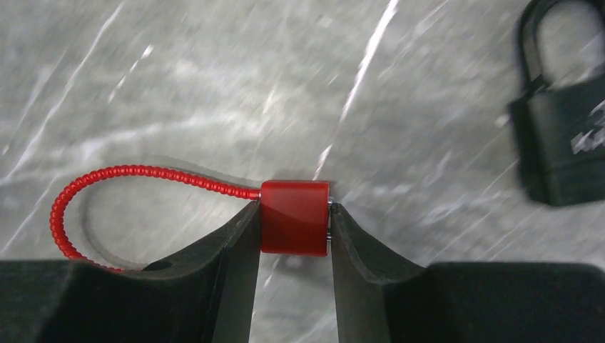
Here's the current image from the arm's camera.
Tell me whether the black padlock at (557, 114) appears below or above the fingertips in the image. above
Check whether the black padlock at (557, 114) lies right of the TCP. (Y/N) Y
